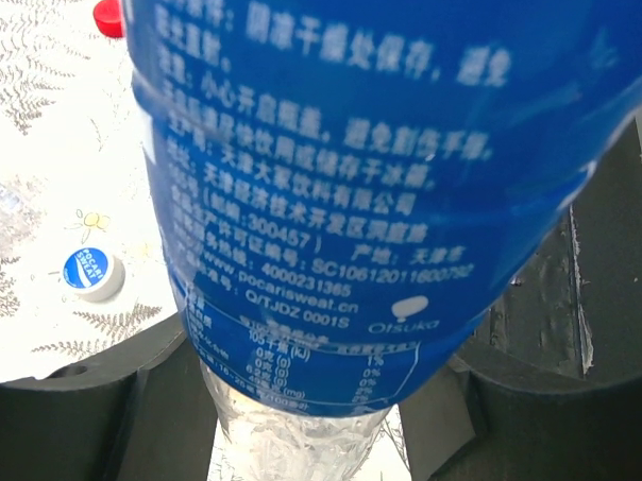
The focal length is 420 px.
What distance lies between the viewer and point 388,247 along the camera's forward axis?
0.050 metres

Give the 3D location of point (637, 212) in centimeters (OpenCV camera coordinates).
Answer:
(21.1, -1.8, 27.9)

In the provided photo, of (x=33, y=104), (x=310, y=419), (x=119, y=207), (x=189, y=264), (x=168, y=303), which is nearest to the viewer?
(x=189, y=264)

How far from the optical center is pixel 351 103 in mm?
40

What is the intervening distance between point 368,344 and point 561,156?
0.037 meters

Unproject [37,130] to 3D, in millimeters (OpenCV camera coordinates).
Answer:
(-192, -75, 277)

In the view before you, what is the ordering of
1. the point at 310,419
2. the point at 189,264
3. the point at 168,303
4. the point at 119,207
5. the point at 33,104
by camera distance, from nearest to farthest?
the point at 189,264
the point at 310,419
the point at 168,303
the point at 119,207
the point at 33,104

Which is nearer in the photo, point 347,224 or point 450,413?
point 347,224

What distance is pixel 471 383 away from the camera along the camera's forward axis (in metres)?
0.075

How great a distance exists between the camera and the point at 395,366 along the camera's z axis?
72mm

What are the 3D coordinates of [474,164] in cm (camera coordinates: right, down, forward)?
(1.6, -0.8, 4.4)

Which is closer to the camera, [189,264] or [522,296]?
[189,264]

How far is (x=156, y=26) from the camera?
1.66 inches

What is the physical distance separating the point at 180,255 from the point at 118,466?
37 millimetres

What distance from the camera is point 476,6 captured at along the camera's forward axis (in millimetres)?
36

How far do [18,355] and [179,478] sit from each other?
181 millimetres

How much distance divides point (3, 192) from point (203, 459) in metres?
0.239

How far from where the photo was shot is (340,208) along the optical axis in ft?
0.155

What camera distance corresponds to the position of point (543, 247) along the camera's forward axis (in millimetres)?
268

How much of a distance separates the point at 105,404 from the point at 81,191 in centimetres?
23.7

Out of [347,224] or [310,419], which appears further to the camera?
[310,419]

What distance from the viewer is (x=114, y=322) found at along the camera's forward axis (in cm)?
23.0
